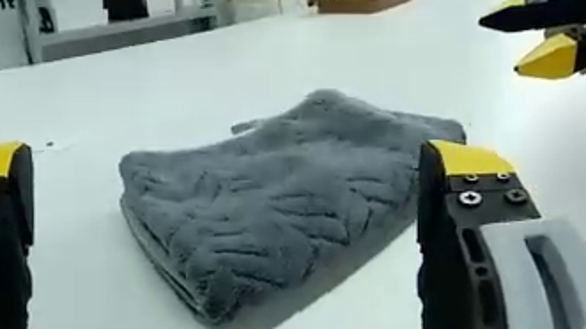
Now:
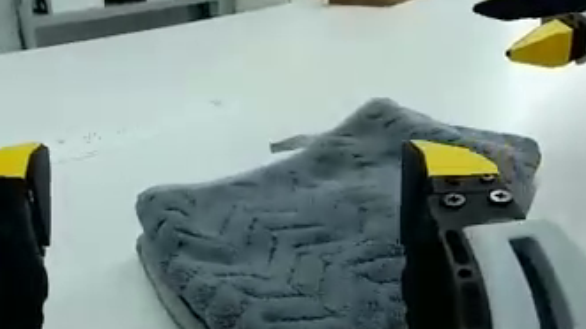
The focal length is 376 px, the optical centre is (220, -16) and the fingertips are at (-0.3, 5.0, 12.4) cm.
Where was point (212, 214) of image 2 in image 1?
[175, 171]
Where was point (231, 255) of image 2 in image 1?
[184, 196]
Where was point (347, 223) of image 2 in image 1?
[274, 176]
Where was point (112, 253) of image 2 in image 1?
[100, 208]
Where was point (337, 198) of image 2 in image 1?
[270, 160]
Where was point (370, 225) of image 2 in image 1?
[291, 177]
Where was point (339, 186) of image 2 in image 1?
[276, 153]
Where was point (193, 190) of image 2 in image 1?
[162, 154]
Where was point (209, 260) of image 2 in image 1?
[167, 200]
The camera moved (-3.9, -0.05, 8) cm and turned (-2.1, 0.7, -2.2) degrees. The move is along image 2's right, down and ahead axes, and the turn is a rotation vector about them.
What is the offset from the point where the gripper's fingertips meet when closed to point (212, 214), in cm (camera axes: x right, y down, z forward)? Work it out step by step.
Match in image 1: (175, 171)
Lens distortion: too large to triangulate
Estimated depth ≈ 18.5 cm
Right of the camera ≈ -0.5 cm
Down from the camera ≈ 13.1 cm
From the fingertips = (right, down, depth) - fingertips = (-0.5, 13.1, 18.5) - (-0.3, 5.0, 12.4) = (-0.2, 8.1, 6.1) cm
Between the fingers? no
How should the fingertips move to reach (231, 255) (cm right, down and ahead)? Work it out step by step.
Match in image 1: (184, 196)
Lens distortion: too large to triangulate
Estimated depth ≈ 15.4 cm
Right of the camera ≈ 0.5 cm
Down from the camera ≈ 13.8 cm
From the fingertips = (right, down, depth) - fingertips = (0.5, 13.8, 15.4) - (-0.3, 5.0, 12.4) = (0.8, 8.8, 3.0) cm
Between the fingers? no
